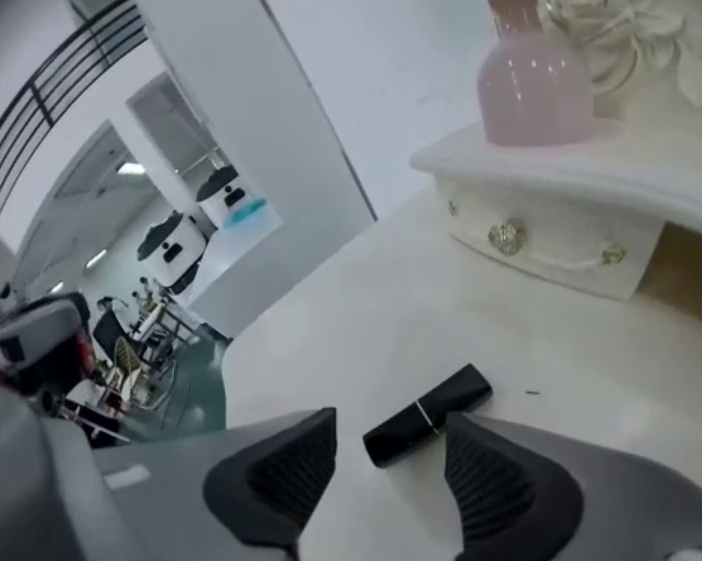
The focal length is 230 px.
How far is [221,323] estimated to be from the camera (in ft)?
2.134

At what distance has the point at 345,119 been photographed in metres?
0.499

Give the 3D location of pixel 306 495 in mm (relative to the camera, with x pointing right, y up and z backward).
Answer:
(-20, -81, -65)

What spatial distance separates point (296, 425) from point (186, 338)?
3.837 meters

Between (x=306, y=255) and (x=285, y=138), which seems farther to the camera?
(x=306, y=255)

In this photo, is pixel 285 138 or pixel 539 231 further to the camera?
pixel 285 138

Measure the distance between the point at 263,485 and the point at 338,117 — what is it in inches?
26.13

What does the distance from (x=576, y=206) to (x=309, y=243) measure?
651 millimetres

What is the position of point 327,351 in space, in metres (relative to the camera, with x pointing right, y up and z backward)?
(-0.022, -0.063, -0.196)

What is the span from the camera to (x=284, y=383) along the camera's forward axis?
19.6cm

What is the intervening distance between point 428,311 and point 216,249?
99.0 cm

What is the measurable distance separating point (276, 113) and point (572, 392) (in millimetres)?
714

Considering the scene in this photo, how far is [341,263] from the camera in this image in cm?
29.2

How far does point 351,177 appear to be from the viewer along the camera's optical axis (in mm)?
658

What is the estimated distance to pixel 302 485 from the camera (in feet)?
0.211

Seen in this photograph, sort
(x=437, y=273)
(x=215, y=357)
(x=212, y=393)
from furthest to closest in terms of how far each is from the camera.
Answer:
(x=215, y=357)
(x=212, y=393)
(x=437, y=273)

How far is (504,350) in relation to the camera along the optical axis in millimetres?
117

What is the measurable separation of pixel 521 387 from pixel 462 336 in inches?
2.05

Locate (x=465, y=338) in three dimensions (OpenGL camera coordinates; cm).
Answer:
(7.8, -3.9, -13.8)

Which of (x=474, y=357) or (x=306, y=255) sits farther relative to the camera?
(x=306, y=255)

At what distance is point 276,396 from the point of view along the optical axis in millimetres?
189

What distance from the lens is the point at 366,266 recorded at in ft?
0.852

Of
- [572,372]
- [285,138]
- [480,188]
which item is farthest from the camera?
[285,138]
